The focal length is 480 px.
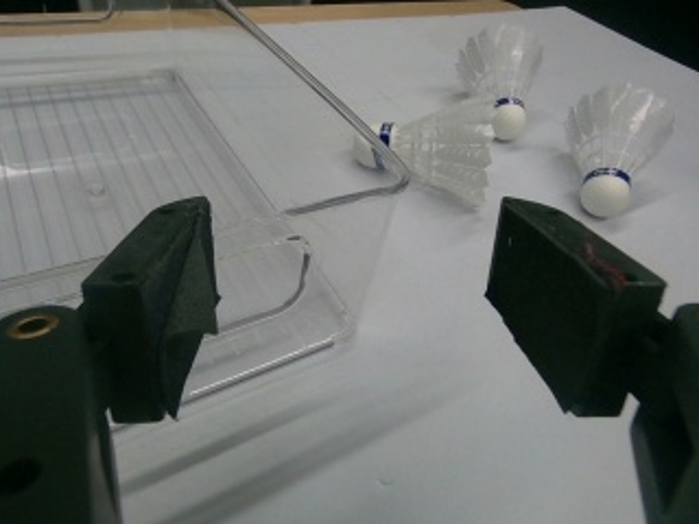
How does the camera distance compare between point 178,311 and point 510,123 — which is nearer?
point 178,311

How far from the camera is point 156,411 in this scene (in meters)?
0.079

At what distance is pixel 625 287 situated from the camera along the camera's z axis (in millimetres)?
73

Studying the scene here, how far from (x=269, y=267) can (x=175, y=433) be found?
0.275 feet

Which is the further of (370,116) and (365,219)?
(370,116)

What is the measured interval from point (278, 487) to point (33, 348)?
0.325 feet

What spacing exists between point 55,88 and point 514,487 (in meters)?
0.329

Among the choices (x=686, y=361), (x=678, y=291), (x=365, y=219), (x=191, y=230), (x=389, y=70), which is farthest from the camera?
(x=389, y=70)

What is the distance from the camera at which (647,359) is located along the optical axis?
0.074 meters

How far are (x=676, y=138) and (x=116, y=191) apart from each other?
422 mm

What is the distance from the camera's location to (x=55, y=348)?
0.066 metres

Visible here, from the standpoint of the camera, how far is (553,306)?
0.087m

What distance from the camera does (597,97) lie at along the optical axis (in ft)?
0.987

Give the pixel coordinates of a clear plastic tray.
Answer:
(31,153)

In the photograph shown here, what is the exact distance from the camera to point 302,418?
162mm

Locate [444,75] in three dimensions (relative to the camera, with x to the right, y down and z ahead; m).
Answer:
(0.081, -0.161, 0.412)

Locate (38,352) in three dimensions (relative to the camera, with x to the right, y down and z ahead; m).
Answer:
(-0.044, 0.013, 0.064)

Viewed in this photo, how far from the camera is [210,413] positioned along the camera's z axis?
156 millimetres
